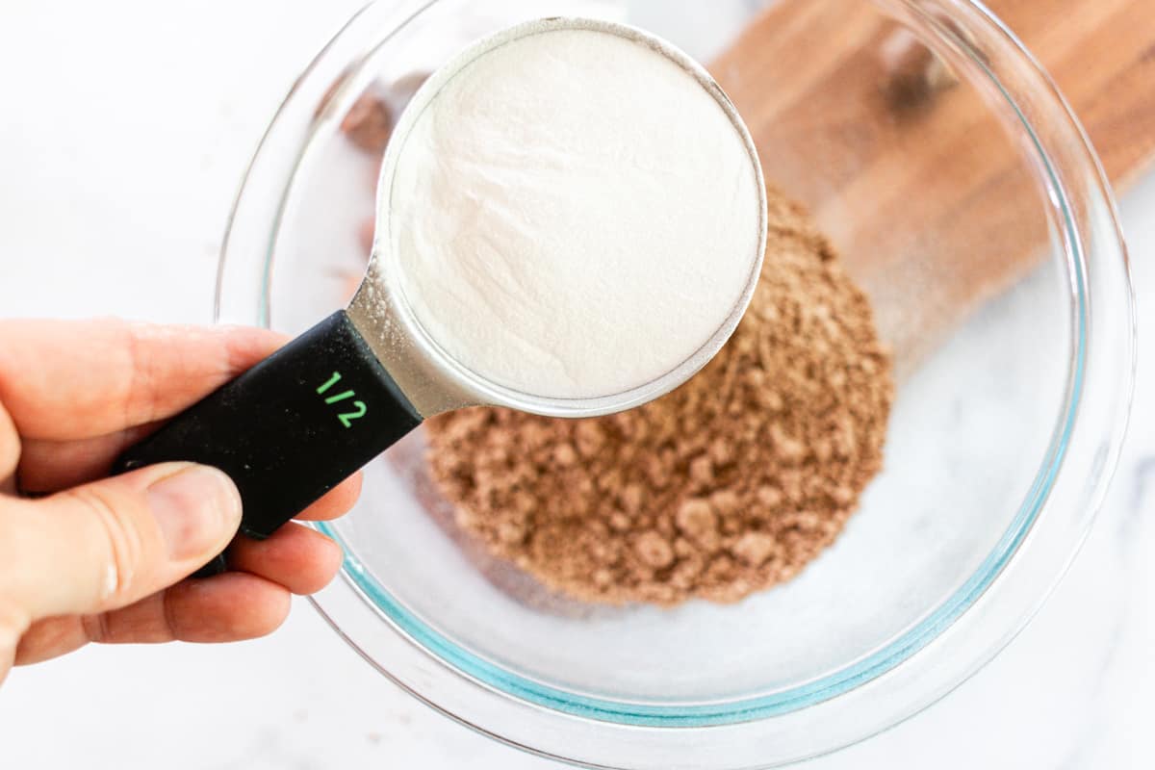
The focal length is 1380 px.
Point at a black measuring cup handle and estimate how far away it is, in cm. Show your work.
Location: (289, 426)
Endpoints: (115, 473), (391, 377)
Size in the image = sqrt((391 - 115)**2 + (473 - 377)**2) = 292 px
Actual size ~ 5.4 cm
Distance = focal length * actual size / size in the image = 1380 * 5.4 / 292 = 25.5 cm
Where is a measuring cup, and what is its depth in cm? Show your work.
Location: (387, 356)
Endpoints: (119, 467), (738, 115)
Size in the image = sqrt((738 - 119)**2 + (467 - 115)**2) = 712 px
Actual size ~ 13.3 cm
Distance = focal length * actual size / size in the image = 1380 * 13.3 / 712 = 25.8 cm
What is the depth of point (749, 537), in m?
0.30
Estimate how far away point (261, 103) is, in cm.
32.8
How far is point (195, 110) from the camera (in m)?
0.33
